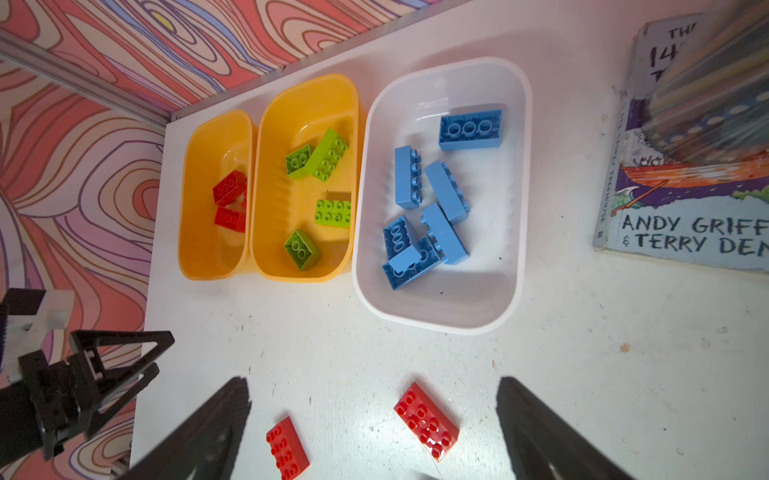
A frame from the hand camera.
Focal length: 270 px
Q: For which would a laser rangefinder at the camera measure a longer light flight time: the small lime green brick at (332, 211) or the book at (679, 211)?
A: The small lime green brick.
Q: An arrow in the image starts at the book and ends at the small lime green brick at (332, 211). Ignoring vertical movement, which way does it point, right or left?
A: Left.
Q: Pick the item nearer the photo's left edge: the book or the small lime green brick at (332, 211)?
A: The small lime green brick.
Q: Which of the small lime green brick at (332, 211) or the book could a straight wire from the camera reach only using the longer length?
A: The small lime green brick.
